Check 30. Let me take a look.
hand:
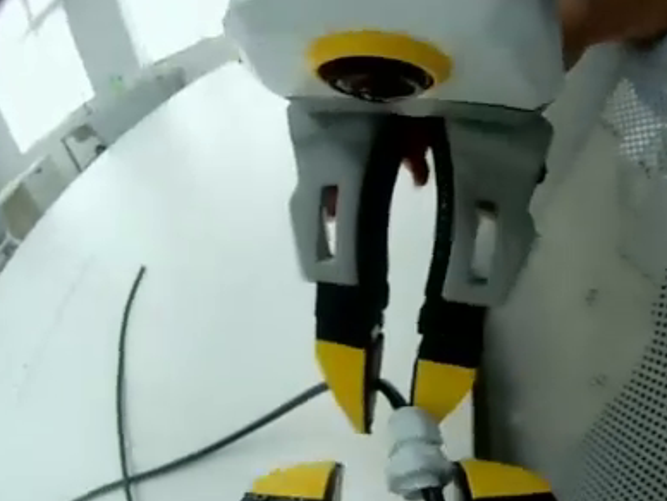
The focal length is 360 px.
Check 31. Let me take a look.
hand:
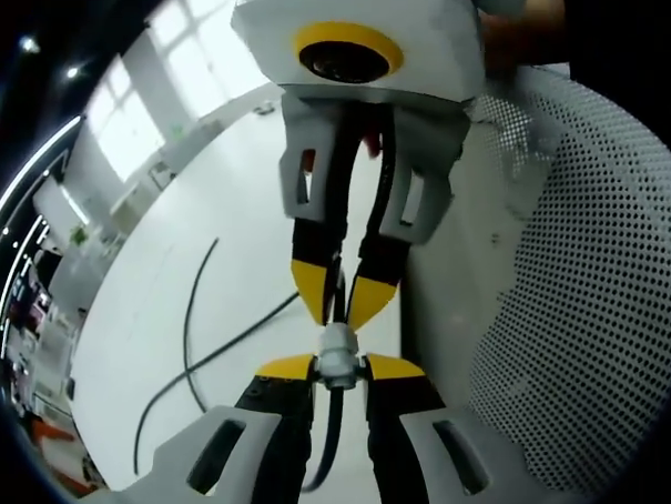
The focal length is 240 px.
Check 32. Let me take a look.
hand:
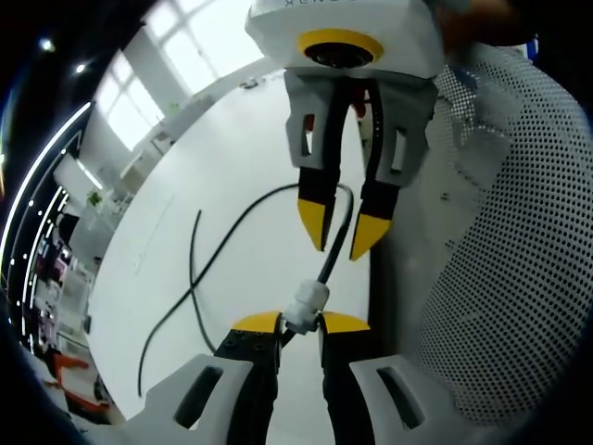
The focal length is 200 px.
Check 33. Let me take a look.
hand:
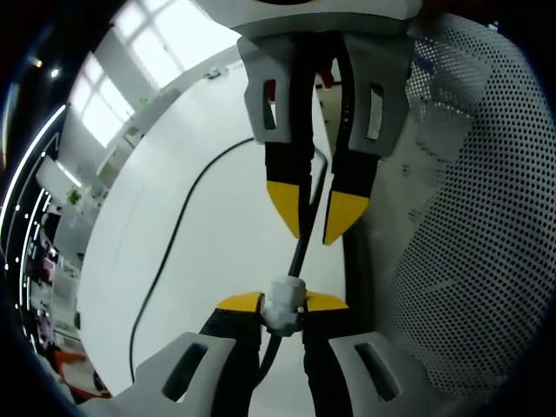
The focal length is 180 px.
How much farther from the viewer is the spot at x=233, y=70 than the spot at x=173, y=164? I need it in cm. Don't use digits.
Fifty-three centimetres
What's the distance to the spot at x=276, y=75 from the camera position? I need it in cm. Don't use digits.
Seven centimetres
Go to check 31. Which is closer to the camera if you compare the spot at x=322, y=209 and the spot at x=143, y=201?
The spot at x=322, y=209
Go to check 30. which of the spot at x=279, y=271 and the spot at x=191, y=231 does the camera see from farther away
The spot at x=191, y=231
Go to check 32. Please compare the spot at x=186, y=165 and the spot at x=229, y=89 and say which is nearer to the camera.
The spot at x=186, y=165
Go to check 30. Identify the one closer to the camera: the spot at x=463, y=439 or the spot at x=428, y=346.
The spot at x=428, y=346
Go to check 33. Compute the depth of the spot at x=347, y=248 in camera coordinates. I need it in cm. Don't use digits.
Twenty centimetres
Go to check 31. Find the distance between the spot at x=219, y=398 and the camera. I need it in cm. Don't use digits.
Twenty-three centimetres
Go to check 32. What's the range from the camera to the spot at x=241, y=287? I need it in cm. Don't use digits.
Twenty-seven centimetres
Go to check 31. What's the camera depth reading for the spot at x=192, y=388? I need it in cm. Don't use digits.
Twenty-four centimetres
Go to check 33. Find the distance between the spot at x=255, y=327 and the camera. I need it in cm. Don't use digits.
Seven centimetres
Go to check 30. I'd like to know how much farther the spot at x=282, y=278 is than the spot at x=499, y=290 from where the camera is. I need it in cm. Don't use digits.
Twenty-five centimetres
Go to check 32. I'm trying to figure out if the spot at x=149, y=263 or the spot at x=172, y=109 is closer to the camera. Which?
The spot at x=149, y=263
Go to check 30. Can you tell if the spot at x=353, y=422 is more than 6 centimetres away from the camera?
Yep
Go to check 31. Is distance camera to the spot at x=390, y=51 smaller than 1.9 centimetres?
Nope
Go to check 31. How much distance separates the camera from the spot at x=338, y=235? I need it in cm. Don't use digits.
Twelve centimetres
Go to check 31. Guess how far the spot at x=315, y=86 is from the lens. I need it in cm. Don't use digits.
Eight centimetres
